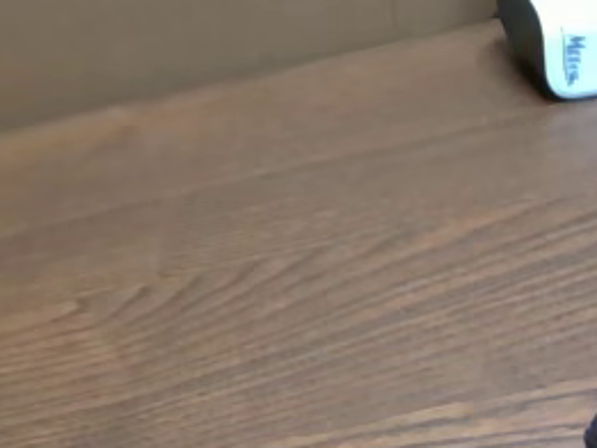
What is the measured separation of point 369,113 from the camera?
53.1 centimetres

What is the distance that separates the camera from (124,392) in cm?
34.0

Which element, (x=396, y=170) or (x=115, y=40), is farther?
(x=115, y=40)

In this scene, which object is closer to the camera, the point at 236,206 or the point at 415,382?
the point at 415,382

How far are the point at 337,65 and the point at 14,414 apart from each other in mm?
385

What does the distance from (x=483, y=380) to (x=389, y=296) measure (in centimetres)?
6.5

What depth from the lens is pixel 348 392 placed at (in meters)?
0.324

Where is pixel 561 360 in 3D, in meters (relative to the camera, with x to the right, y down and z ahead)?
(0.105, 0.055, 0.325)

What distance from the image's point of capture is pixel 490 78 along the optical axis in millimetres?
546

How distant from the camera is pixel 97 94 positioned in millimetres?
622

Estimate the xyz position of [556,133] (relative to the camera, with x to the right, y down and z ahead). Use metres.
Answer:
(0.152, -0.055, 0.471)

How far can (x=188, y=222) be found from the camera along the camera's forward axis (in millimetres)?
449

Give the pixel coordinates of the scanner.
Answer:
(593, 1)

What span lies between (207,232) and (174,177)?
0.250 ft

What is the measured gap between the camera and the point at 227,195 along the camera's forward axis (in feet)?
1.535

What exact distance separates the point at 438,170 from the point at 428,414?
184 millimetres

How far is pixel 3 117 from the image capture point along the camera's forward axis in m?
0.621

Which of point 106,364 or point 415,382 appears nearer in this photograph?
point 415,382
